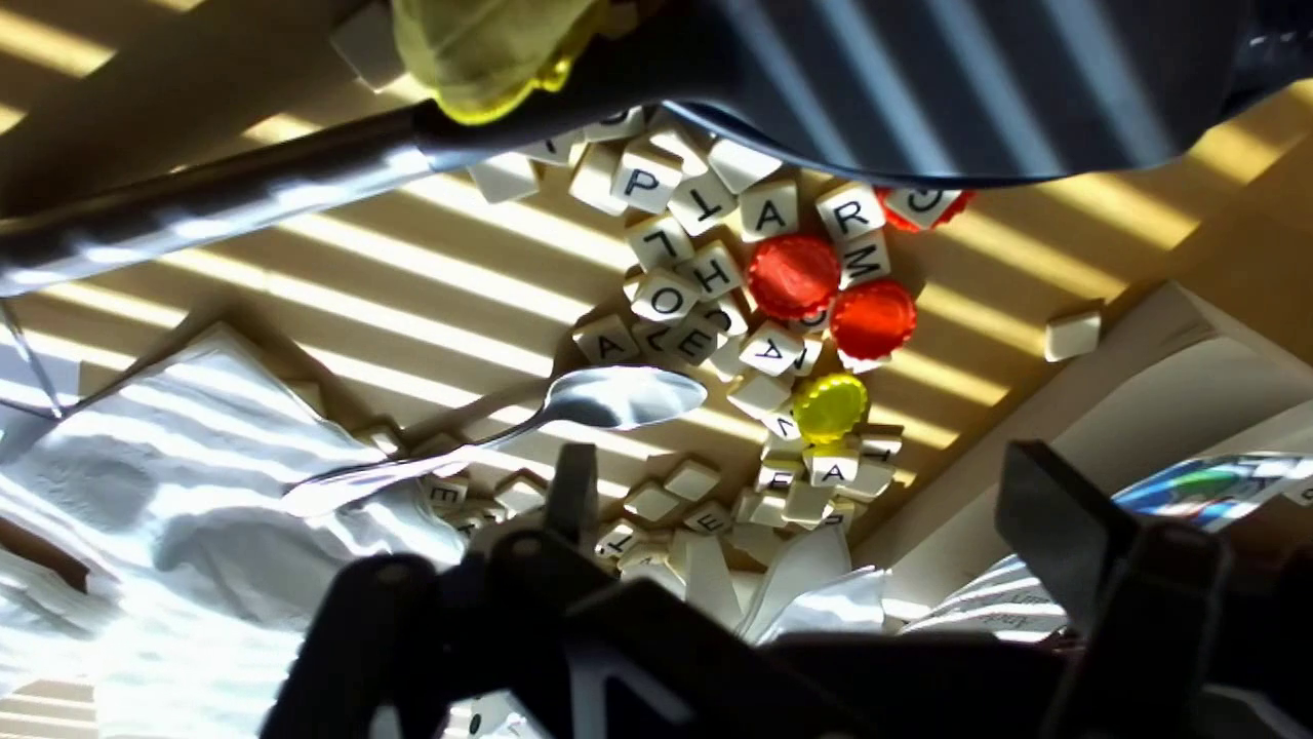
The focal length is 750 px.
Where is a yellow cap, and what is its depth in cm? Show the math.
Location: (827, 398)
Edges: (797, 424), (866, 390)
Span in the image = sqrt((866 - 797)^2 + (424 - 390)^2) = 77 px
True span: about 3.0 cm
Depth = focal length * true span / span in the image = 750 * 3.0 / 77 = 29.2 cm
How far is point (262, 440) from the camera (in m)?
0.294
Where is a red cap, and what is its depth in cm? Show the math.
Location: (795, 268)
Edges: (747, 277), (839, 277)
Span in the image = 839 - 747 = 92 px
True span: about 3.1 cm
Depth = focal length * true span / span in the image = 750 * 3.1 / 92 = 25.3 cm
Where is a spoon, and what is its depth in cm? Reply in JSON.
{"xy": [622, 398], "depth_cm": 28.5}
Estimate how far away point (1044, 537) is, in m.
0.144
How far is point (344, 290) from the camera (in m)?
0.260
